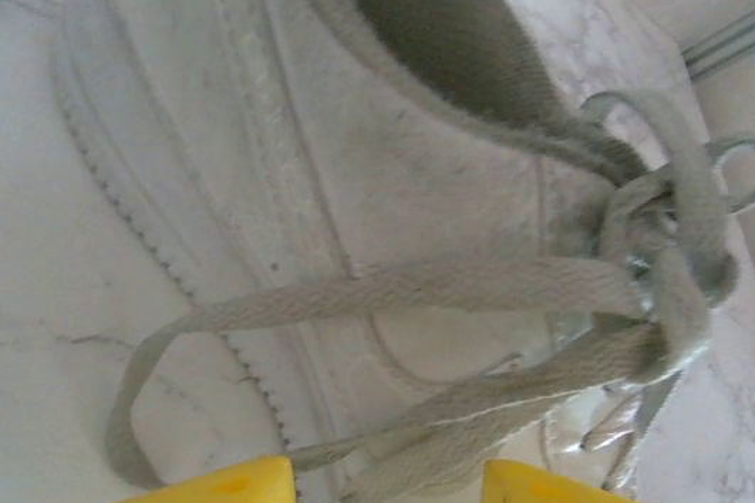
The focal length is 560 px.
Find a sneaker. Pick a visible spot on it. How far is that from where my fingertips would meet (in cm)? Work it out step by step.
Where the fingertips would meet: pixel (390, 488), depth ≈ 9.5 cm
Sneaker: pixel (340, 149), depth ≈ 9.4 cm
Forward = object depth - fingertip depth = 9.4 - 9.5 = -0.1 cm
Right of the fingertips ≈ -0.8 cm
Down from the fingertips ≈ -5.8 cm
Straight-line distance = sqrt(forward^2 + right^2 + down^2) = sqrt((-0.1)^2 + (-0.8)^2 + (-5.8)^2) = 5.9 cm
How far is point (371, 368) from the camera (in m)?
0.11
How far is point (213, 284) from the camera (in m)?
0.14
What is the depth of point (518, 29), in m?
0.13
